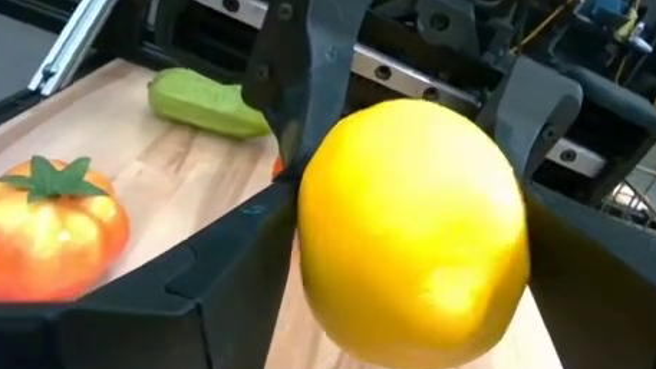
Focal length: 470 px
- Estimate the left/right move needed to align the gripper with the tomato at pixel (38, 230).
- 17.2cm to the left
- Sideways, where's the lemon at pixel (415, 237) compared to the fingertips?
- 0.3cm to the left
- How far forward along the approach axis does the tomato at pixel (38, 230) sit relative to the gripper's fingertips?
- 9.7cm
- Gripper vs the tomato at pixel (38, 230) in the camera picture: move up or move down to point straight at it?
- Down
